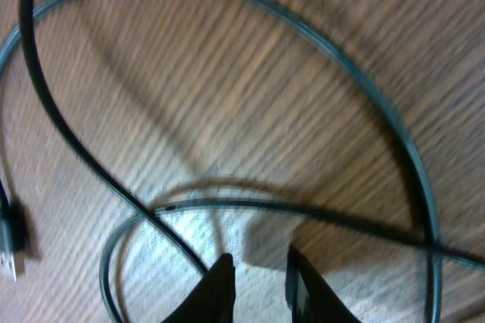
the small connector seen at <9, 228> side relative to gripper (left/right)	left
the small connector seen at <9, 228> forward distance from tips along the gripper's axis	1.4 in
